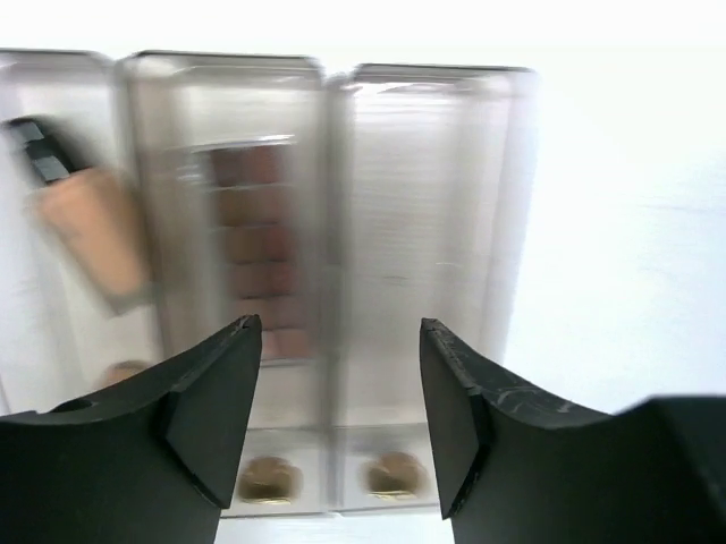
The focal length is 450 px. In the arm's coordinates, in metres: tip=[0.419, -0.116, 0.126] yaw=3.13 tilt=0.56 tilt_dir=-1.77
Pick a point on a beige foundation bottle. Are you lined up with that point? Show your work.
Beige foundation bottle: at (96, 232)
Where the gripper would land: (323, 242)
Offset right in the image: about -0.107 m
Offset up in the image: about 0.016 m
Image right, in the arm's axes = (cos(yaw), sin(yaw)) = (cos(3.13), sin(3.13)) = (-1.000, 0.012)
Image up, in the arm's axes = (-sin(yaw), cos(yaw)) = (-0.012, -1.000)
Move = offset right * image right + offset up * image up = -0.107 * (-1.000, 0.012) + 0.016 * (-0.012, -1.000) = (0.107, -0.017) m
Goal = tip + move = (0.419, -0.116) + (0.107, -0.017) = (0.526, -0.133) m
Distance to move = sqrt(0.107^2 + (-0.017)^2) = 0.108 m
Lined up (within 0.02 m)? 0.108 >= 0.02, so no
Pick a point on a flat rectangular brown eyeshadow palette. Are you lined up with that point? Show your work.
Flat rectangular brown eyeshadow palette: at (255, 238)
Where the gripper would land: (323, 242)
Offset right in the image: about -0.037 m
Offset up in the image: about 0.004 m
Image right, in the arm's axes = (cos(yaw), sin(yaw)) = (cos(3.13), sin(3.13)) = (-1.000, 0.012)
Image up, in the arm's axes = (-sin(yaw), cos(yaw)) = (-0.012, -1.000)
Move = offset right * image right + offset up * image up = -0.037 * (-1.000, 0.012) + 0.004 * (-0.012, -1.000) = (0.037, -0.004) m
Goal = tip + move = (0.419, -0.116) + (0.037, -0.004) = (0.456, -0.120) m
Distance to move = sqrt(0.037^2 + (-0.004)^2) = 0.037 m
Lined up (within 0.02 m)? 0.037 >= 0.02, so no
